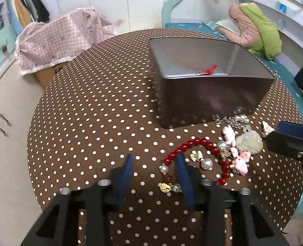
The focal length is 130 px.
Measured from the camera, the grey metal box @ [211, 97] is 114 millimetres away.
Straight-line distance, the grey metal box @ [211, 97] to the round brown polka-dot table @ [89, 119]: 146 millimetres.
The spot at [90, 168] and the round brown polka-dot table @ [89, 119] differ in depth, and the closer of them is the spot at [90, 168].
